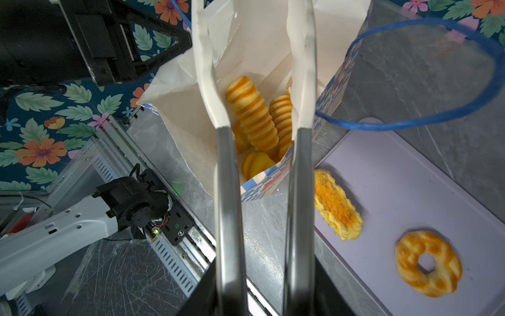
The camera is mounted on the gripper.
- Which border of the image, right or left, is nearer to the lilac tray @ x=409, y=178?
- right
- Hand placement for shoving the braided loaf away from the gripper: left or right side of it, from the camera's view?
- left
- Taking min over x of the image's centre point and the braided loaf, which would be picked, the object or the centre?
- the centre
